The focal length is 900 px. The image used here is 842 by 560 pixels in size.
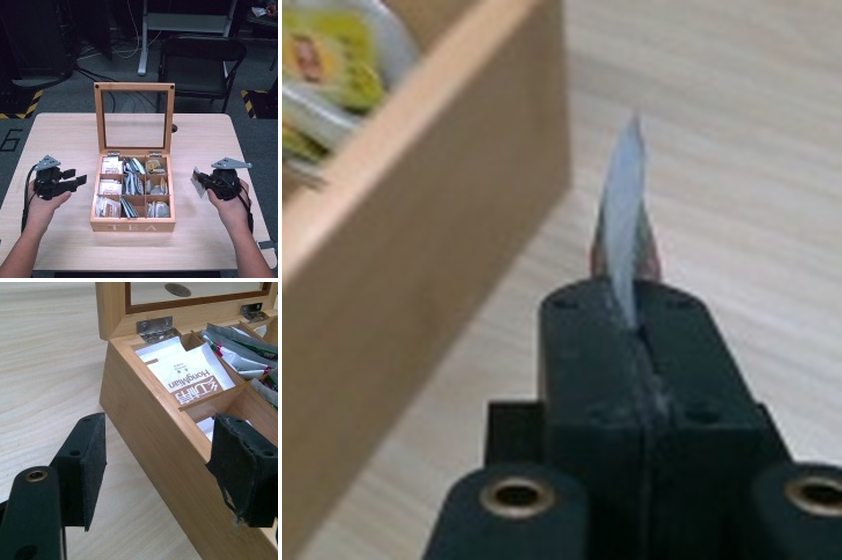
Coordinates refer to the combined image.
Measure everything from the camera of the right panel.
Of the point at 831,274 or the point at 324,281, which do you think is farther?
the point at 831,274

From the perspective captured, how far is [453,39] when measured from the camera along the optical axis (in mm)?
199

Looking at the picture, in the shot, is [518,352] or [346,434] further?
[518,352]

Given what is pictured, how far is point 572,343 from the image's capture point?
9.4 cm

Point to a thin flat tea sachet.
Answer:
(621, 220)

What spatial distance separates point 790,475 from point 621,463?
0.014 m

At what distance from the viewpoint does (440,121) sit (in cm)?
18.8

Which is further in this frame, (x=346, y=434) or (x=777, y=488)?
(x=346, y=434)

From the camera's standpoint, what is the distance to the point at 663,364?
0.088m

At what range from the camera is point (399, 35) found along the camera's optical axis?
0.741 ft

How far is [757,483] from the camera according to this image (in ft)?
0.238

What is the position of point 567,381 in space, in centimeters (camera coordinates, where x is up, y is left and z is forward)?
(-1.0, -0.1, 8.6)

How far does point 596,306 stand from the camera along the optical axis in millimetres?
109

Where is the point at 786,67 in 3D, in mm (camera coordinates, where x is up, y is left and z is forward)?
(70, -74, 298)

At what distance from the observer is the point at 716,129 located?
0.928 feet

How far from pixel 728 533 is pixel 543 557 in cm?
2.1

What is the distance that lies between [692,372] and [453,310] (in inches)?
5.84

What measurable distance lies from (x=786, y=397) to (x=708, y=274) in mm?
42
